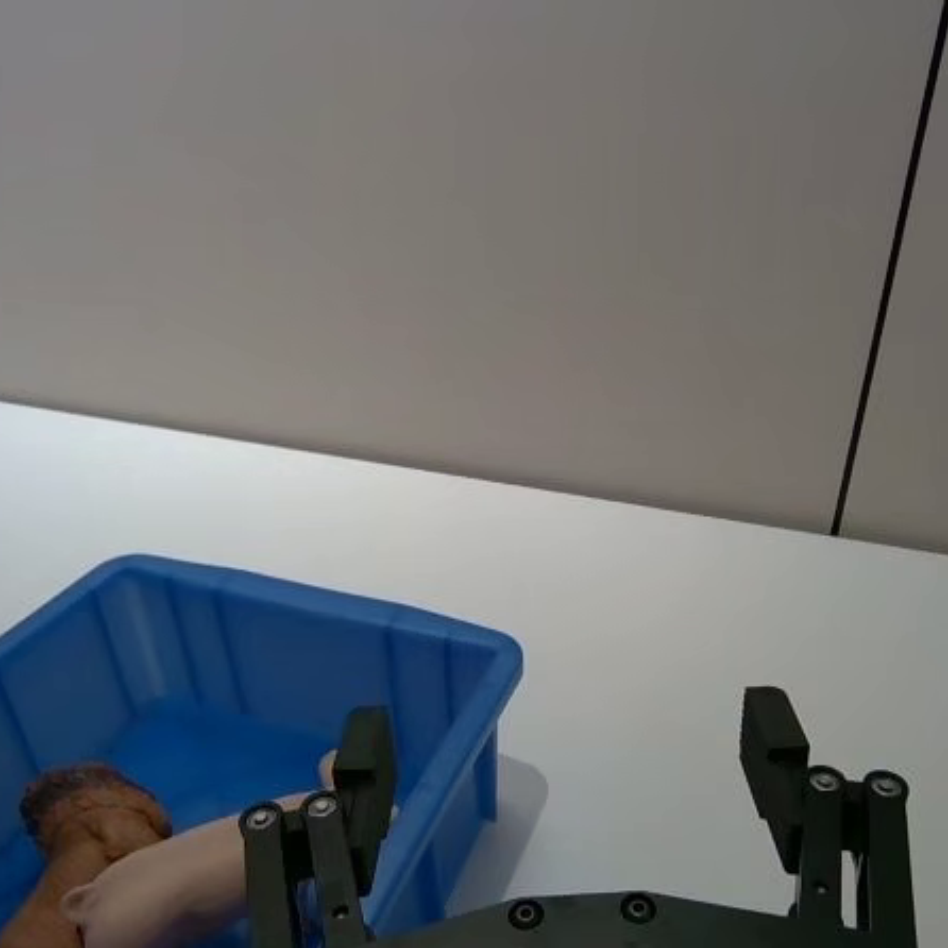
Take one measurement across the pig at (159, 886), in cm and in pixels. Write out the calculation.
Actual size ~ 3.0 cm
Opposite edges: (138, 851), (192, 940)
Apparent size = sqrt((192 - 138)**2 + (940 - 851)**2) = 104 px
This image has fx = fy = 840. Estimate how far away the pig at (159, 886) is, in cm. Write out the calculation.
Distance = focal length * actual size / apparent size = 840 * 3.0 / 104 = 24.2 cm
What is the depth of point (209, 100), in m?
0.484
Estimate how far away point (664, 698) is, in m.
0.376
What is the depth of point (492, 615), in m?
0.424
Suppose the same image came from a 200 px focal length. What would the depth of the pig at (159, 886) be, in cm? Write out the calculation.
Distance = focal length * actual size / apparent size = 200 * 3.0 / 104 = 5.8 cm
